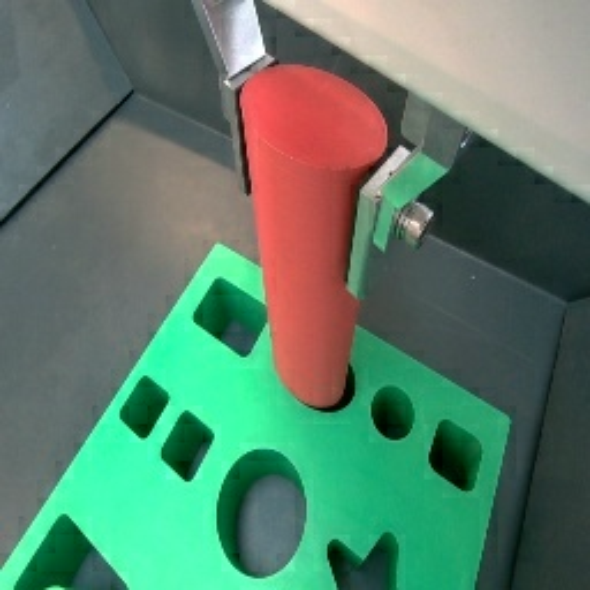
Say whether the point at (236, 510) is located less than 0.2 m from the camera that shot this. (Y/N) N.
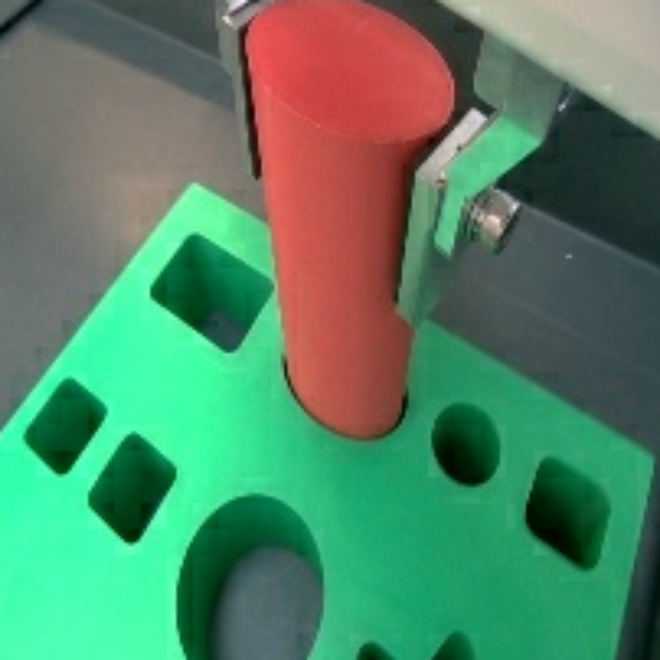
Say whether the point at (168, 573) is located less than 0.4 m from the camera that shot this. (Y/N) Y.
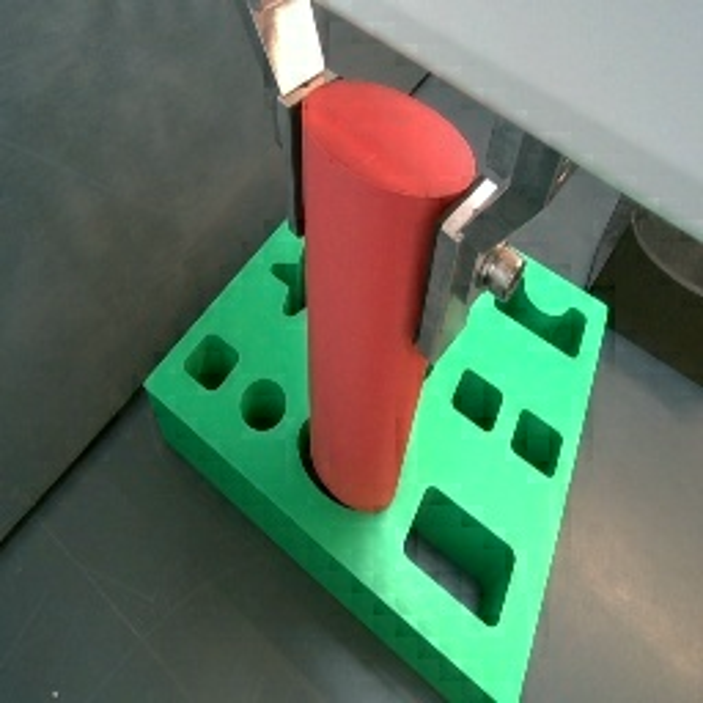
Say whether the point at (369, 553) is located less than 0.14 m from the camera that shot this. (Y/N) N.
